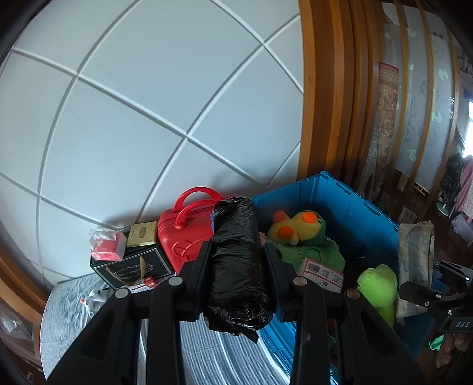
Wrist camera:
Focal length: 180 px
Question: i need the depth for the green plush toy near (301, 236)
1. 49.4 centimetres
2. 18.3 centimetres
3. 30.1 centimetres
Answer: 1

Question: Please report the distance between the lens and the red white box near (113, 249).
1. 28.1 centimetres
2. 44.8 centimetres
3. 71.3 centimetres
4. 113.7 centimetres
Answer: 2

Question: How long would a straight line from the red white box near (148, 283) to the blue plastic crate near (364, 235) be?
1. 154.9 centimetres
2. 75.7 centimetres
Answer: 2

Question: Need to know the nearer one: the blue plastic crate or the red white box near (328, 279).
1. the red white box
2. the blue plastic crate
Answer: 1

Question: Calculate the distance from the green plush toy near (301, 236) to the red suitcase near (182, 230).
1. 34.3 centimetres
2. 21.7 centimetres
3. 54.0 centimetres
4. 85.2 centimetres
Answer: 1

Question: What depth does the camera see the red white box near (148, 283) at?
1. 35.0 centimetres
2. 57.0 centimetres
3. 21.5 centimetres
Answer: 2

